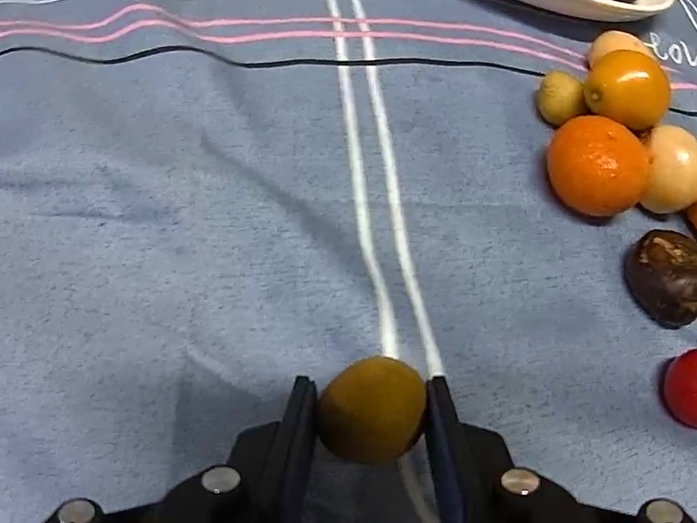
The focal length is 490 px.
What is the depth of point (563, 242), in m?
0.188
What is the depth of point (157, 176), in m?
0.166
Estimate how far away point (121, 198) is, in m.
0.161
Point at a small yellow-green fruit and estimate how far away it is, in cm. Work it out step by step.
Pixel: (369, 414)
Endpoints: (317, 409), (424, 409)
Apparent size = 424 - 317 = 107 px
Actual size ≈ 2.5 cm
Distance = focal length · actual size / apparent size = 490 · 2.5 / 107 = 11.4 cm
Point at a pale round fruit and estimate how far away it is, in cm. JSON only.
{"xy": [676, 158], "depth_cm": 17.7}
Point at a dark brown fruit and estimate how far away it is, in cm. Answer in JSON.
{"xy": [667, 265], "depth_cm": 16.7}
